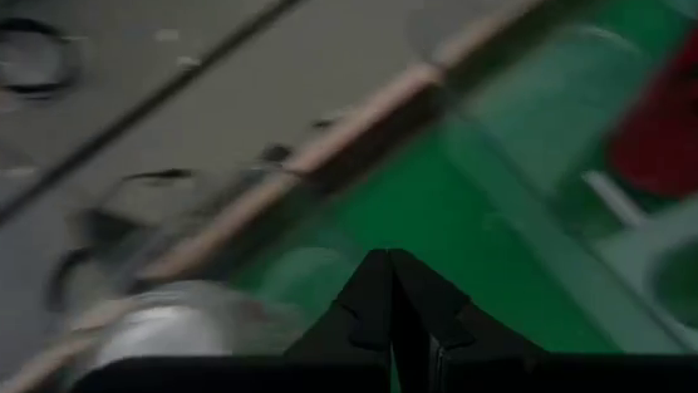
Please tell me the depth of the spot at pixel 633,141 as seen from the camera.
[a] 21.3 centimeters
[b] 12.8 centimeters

[a]

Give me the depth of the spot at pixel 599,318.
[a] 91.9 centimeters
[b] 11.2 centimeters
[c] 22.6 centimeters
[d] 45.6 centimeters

[c]

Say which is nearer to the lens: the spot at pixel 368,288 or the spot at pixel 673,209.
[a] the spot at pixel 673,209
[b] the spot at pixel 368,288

[b]

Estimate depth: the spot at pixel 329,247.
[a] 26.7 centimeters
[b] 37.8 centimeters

[a]

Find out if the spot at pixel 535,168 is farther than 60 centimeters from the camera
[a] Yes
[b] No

[b]

